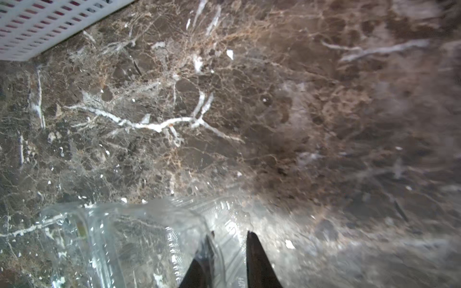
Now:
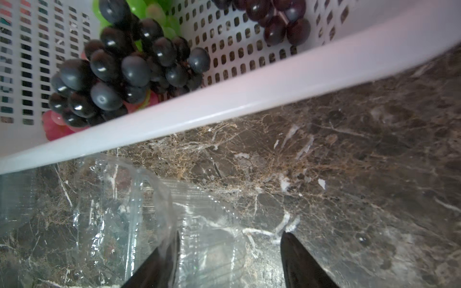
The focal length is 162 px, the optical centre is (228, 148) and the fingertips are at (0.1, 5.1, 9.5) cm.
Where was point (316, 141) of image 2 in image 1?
[223, 10]
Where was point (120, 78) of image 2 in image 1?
out of view
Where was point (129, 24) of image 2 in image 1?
out of view
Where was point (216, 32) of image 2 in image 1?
out of view
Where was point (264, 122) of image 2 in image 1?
[176, 2]
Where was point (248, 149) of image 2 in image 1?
[163, 36]
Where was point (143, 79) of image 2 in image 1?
out of view
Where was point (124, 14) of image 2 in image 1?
out of view
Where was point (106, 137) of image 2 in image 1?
out of view
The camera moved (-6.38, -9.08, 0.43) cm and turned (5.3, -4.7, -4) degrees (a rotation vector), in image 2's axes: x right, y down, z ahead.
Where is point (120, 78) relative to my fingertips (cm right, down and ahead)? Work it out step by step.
Match in image 1: out of view, so can't triangulate
Depth by eye ≈ 11.4 cm
Right of the camera ≈ -7.6 cm
Down from the camera ≈ -4.6 cm
Offset = (right, down, depth) − fingertips = (-7.6, -4.6, 11.4) − (0.1, 5.1, 9.5) = (-7.7, -9.7, 1.9) cm
Between the fingers? no
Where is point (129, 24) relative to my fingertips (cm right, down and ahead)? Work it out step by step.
Match in image 1: out of view, so can't triangulate
Depth by eye ≈ 11.4 cm
Right of the camera ≈ -7.0 cm
Down from the camera ≈ -8.2 cm
Offset = (right, down, depth) − fingertips = (-7.0, -8.2, 11.4) − (0.1, 5.1, 9.5) = (-7.1, -13.3, 1.9) cm
Between the fingers? no
